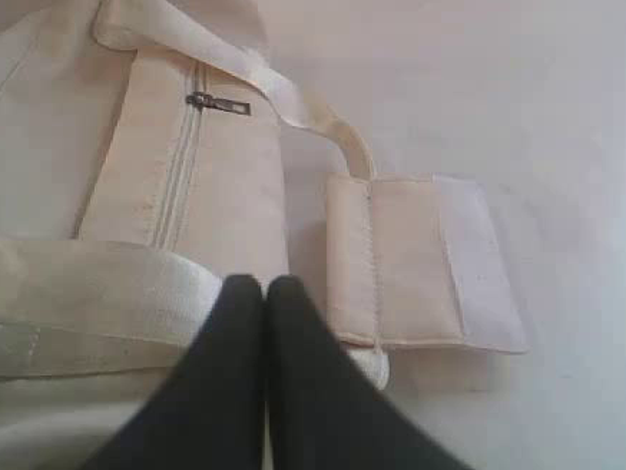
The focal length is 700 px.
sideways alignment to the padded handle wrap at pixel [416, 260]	79 millimeters right
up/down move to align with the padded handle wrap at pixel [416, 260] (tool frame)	101 millimeters down
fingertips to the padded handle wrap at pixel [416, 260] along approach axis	203 millimeters
